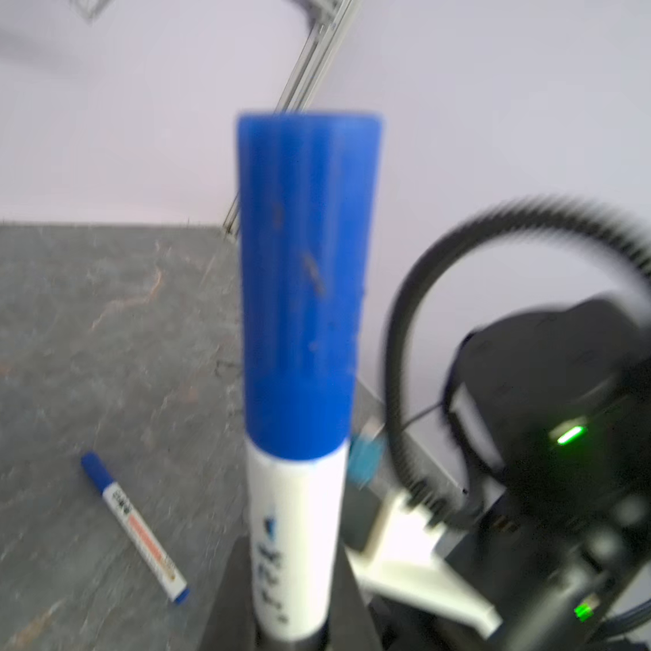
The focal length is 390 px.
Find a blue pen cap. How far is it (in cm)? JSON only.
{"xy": [308, 159], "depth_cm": 3.4}
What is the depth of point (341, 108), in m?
0.675
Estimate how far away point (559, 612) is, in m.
0.155
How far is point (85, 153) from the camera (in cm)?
52.1
